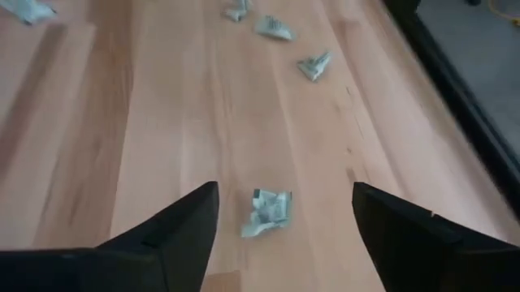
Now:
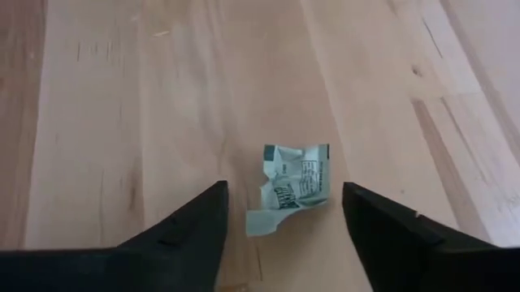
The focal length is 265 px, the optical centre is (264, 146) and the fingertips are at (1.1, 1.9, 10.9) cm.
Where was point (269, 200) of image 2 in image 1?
[255, 220]
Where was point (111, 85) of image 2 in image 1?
[166, 148]
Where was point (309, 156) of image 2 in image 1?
[280, 197]
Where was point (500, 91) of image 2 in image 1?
[401, 169]
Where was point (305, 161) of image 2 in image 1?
[278, 199]
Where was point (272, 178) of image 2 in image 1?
[258, 208]
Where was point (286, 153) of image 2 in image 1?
[266, 195]
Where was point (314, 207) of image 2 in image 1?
[281, 225]
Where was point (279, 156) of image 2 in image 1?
[262, 196]
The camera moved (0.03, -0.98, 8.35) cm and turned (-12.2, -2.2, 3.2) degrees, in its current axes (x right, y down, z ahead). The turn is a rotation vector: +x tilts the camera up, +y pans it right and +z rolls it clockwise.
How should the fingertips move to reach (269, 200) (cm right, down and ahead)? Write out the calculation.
In image 1: (255, 220)
Lens distortion: small
Corrected for the turn = (255, 220) rotated by (12.2, 2.2, -3.2) degrees = (268, 162)
Shift in y = 162 - 200 = -38 px
Pixels from centre = 162 - 146 = 16 px
Depth = (focal length * move down - pixels from centre * move ahead) / shift = (265 * (-0.98) - 16 * 8.35) / (-38) = (-259.7 - 133.6) / (-38) = -393.3 / (-38) = 10.3 cm
Right of the camera = (x - centre x) * depth / focal length = (269 - 264) * 10.3 / 265 = 0.2 cm
Down from the camera = (y - centre y) * depth / focal length = (200 - 146) * 10.3 / 265 = 2.1 cm
Offset = (right, down, depth) - fingertips = (0.2, 2.1, 10.3) - (1.1, 1.9, 10.9) = (-0.9, 0.2, -0.6) cm
Between the fingers? yes
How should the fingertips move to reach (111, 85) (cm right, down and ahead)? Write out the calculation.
In image 1: (166, 148)
Lens distortion: small
Corrected for the turn = (166, 148) rotated by (12.2, 2.2, -3.2) degrees = (174, 96)
Shift in x = 174 - 111 = 63 px
Pixels from centre = 174 - 264 = -90 px
Depth = (focal length * move right - pixels from centre * move ahead) / shift = (265 * 0.03 - (-90) * 8.35) / 63 = (7.95 - (-751.5)) / 63 = 759.45 / 63 = 12.1 cm
Right of the camera = (x - centre x) * depth / focal length = (111 - 264) * 12.1 / 265 = -7.0 cm
Down from the camera = (y - centre y) * depth / focal length = (85 - 146) * 12.1 / 265 = -2.8 cm
Offset = (right, down, depth) - fingertips = (-7.0, -2.8, 12.1) - (1.1, 1.9, 10.9) = (-8.1, -4.7, 1.2) cm
Between the fingers? no
